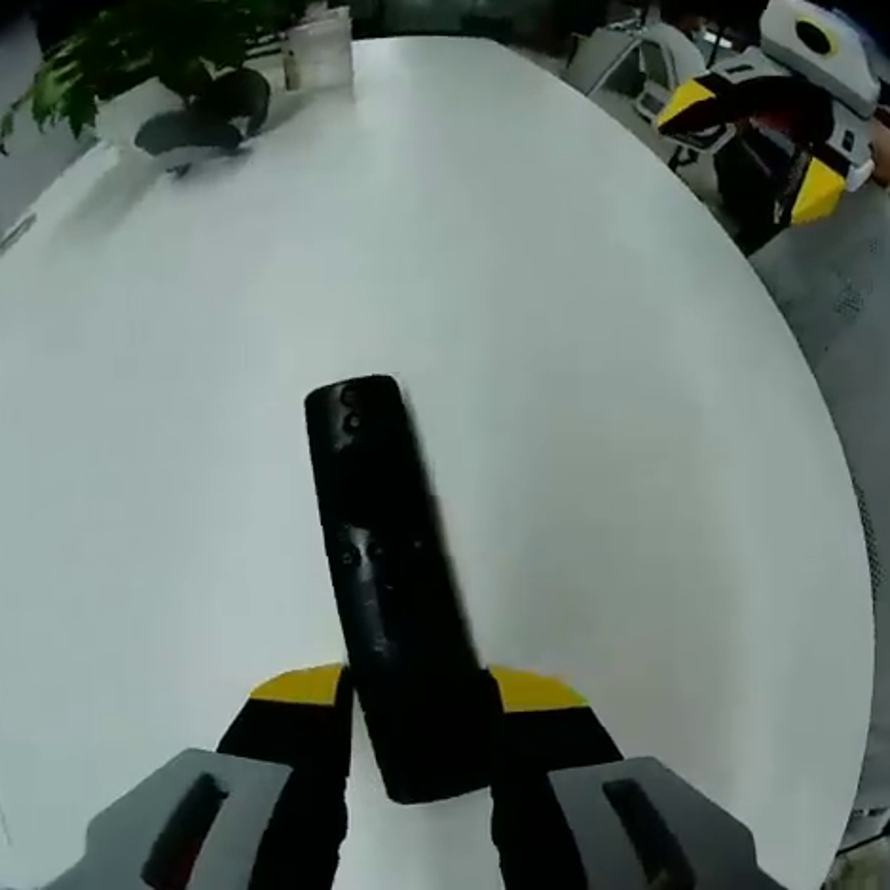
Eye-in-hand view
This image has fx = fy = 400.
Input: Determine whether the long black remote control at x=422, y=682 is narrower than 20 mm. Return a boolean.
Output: false
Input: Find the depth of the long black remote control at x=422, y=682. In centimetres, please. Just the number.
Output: 10.6
